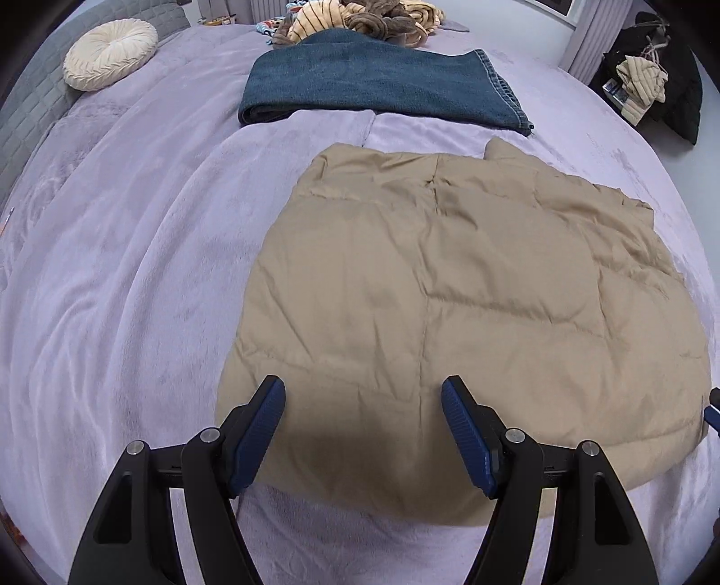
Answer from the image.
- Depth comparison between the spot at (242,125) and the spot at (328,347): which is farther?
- The spot at (242,125).
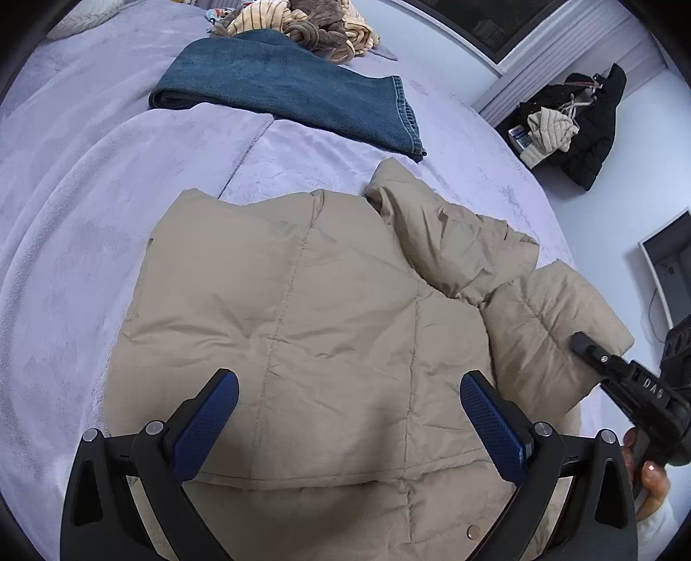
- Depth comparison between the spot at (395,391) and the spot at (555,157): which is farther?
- The spot at (555,157).
